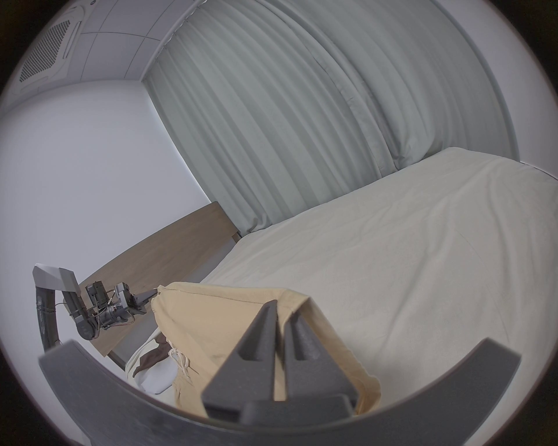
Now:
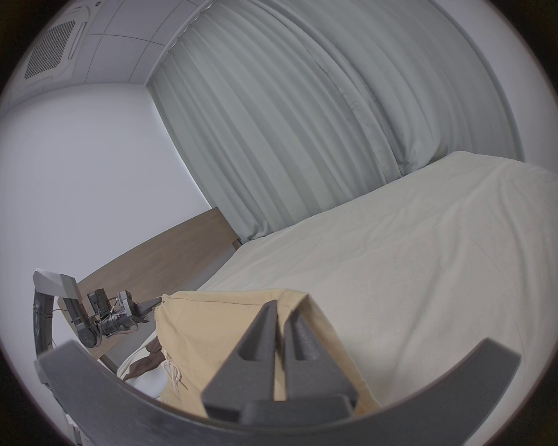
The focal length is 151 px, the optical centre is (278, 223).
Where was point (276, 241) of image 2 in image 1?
[275, 233]
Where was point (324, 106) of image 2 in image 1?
[322, 102]
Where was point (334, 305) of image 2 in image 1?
[332, 288]
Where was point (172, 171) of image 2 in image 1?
[171, 167]
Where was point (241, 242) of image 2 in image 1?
[240, 235]
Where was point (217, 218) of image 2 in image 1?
[217, 212]
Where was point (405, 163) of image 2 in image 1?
[400, 157]
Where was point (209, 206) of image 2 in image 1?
[209, 201]
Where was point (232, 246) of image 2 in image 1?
[232, 239]
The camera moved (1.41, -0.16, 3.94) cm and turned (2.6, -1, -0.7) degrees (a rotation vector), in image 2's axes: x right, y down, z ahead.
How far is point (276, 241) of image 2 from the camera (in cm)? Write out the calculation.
Same point in image 1: (275, 233)
Lens distortion: small
Without the rotation = (275, 233) rotated by (-2.6, 1, 0.7) degrees = (277, 240)
Parallax in x = 277 - 276 = 1 px, too small to triangulate
Depth ~ 105.4 cm
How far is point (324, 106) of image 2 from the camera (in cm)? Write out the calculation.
Same point in image 1: (322, 102)
Lens distortion: too large to triangulate
Depth ~ 81.8 cm
